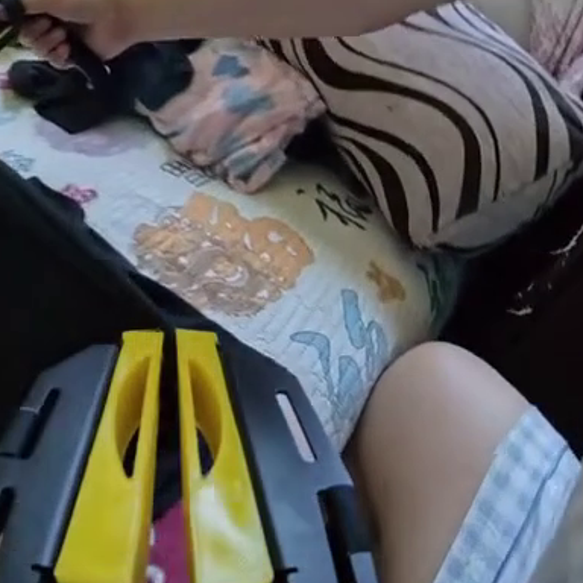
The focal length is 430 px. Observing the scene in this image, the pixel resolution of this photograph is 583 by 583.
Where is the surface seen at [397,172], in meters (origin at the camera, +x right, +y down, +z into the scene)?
(0.158, -0.171, 0.617)

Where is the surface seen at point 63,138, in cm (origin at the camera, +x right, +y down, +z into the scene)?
(-35.6, -25.8, 60.2)

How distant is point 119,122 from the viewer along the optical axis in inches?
27.38

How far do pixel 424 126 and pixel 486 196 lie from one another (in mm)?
123

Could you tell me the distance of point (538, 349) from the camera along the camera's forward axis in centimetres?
57.9

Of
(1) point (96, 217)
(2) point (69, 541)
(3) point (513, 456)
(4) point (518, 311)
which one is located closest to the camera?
(2) point (69, 541)

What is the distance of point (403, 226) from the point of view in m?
0.654

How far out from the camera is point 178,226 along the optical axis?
54.0 centimetres

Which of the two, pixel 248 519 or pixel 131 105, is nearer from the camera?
pixel 248 519

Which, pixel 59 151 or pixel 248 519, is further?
pixel 59 151

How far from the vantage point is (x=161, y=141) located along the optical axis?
0.687 meters

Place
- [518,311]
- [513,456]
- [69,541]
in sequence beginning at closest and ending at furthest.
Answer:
1. [69,541]
2. [513,456]
3. [518,311]

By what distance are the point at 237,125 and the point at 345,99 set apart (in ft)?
0.555

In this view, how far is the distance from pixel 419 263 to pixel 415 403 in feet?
1.005

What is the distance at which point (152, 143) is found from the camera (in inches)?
26.49

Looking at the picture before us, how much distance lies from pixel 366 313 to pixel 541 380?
287mm

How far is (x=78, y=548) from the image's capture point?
0.183ft

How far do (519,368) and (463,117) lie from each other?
353mm

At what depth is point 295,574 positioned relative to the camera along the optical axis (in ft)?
0.200

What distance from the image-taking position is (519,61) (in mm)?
589

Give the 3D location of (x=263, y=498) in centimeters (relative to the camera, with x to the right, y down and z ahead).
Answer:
(-0.4, 3.8, 7.3)

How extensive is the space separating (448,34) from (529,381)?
20.39 inches

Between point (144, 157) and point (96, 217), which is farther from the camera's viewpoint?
point (144, 157)
